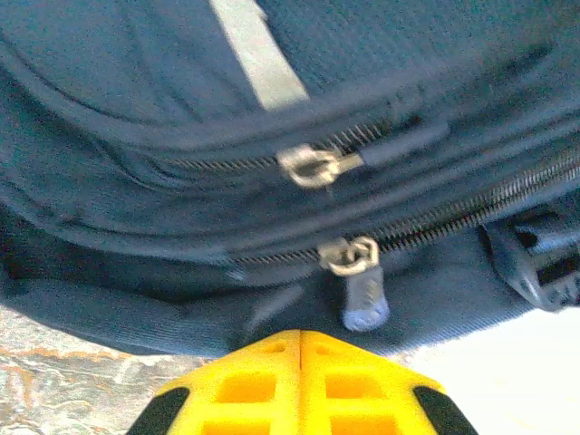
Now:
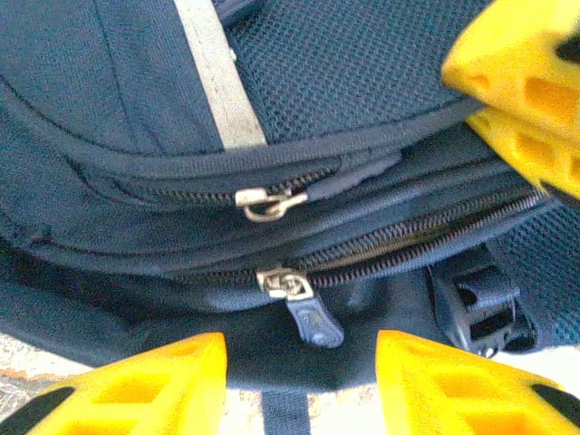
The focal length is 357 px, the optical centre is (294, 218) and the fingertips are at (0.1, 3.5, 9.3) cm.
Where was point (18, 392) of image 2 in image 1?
[51, 370]
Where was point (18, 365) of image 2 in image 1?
[49, 344]
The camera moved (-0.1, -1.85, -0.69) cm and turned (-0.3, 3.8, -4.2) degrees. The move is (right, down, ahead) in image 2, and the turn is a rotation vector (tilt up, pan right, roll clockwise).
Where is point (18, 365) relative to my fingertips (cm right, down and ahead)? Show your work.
Match in image 1: (49, 344)
Lens distortion: small
Without the rotation = (49, 344) rotated by (0.3, -3.8, 4.2) degrees = (4, 328)
Shift in y = 328 - 365 = -37 px
Pixels from centre = 328 - 218 = 110 px
Depth = (focal length * move down - pixels from centre * move ahead) / shift = (357 * (-1.85) - 110 * (-0.69)) / (-37) = (-660.45 - (-75.9)) / (-37) = -584.55 / (-37) = 15.8 cm
Right of the camera: about -12.4 cm
Down from the camera: about 6.6 cm
Offset = (right, down, depth) - fingertips = (-12.4, 6.6, 15.8) - (0.1, 3.5, 9.3) = (-12.5, 3.1, 6.5) cm
Would closing now pinch that exact spot? no
